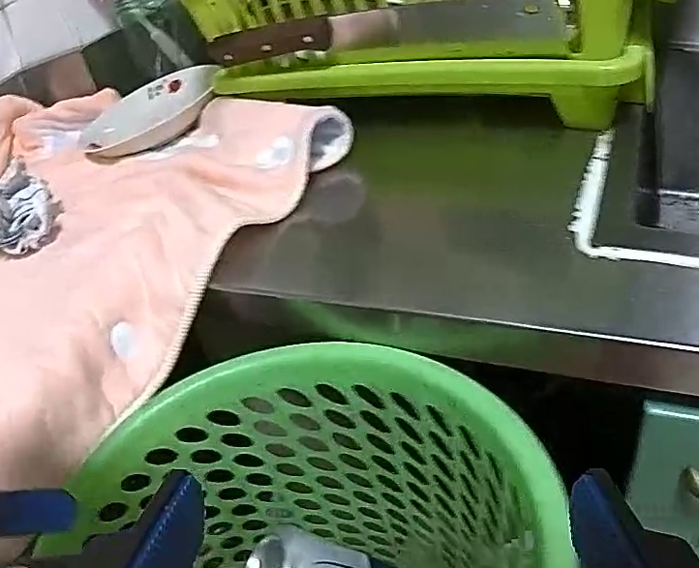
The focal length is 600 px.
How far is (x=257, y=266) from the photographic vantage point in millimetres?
379

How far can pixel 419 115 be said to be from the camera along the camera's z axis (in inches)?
20.06

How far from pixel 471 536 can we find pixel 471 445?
86 millimetres

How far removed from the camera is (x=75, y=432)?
33.5 centimetres

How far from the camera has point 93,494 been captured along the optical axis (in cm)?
30.5

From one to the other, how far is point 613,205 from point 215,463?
0.298 meters

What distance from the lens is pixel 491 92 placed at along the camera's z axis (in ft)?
1.440

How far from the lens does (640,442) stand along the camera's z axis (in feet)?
0.958

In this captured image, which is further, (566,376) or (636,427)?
(636,427)

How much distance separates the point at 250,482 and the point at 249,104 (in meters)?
0.324

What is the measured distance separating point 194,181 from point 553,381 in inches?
11.70

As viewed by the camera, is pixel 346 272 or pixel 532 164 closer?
pixel 346 272

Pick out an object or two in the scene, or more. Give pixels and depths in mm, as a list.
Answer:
- peach towel (64, 284): 402 mm
- green basket (287, 371): 347 mm
- steel tabletop (463, 237): 352 mm

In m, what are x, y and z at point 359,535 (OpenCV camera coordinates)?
(0.006, 0.190, 0.423)

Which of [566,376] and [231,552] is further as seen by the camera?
[231,552]

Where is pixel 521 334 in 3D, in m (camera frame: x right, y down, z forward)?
(0.085, 0.025, 0.286)

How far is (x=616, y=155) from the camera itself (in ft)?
1.269

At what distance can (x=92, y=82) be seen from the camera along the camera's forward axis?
711 mm
